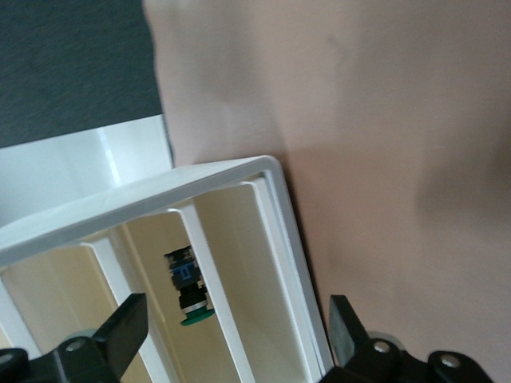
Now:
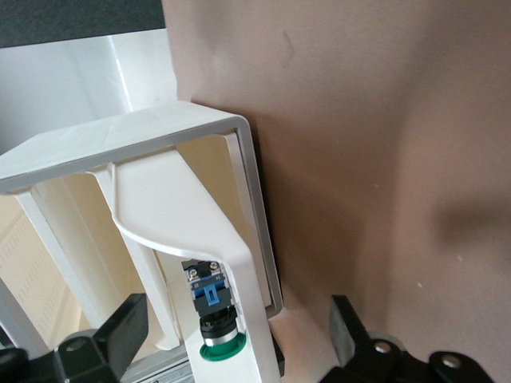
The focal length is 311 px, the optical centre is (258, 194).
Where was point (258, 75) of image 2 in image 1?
[289, 103]
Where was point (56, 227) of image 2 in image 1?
[37, 323]
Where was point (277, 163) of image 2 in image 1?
[324, 205]
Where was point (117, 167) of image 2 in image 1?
[123, 229]
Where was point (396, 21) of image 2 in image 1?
out of view
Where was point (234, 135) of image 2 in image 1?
[262, 180]
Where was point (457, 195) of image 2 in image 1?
out of view
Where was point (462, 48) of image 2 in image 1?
out of view
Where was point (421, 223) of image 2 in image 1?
out of view
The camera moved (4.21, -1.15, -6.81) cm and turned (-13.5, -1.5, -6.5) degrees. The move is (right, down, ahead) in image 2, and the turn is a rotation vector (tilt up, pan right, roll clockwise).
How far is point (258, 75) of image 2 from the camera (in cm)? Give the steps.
Match in image 1: (289, 103)
Lens distortion: small
Corrected for the turn = (289, 103) rotated by (13.5, 1.5, 6.5) degrees = (317, 21)
Shift in x = 317 - 258 = 59 px
Pixels from centre = 317 - 258 = 59 px
Depth = (focal length * move right - pixels from centre * move ahead) / shift = (311 * 4.21 - 59 * (-6.81)) / 59 = (1309.31 - (-401.79)) / 59 = 1711.1 / 59 = 29.0 cm
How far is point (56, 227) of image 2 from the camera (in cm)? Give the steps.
Match in image 1: (37, 323)
Lens distortion: small
Corrected for the turn = (37, 323) rotated by (13.5, 1.5, 6.5) degrees = (53, 219)
Shift in y = 219 - 227 = -8 px, too small to triangulate
Depth: about 30.1 cm
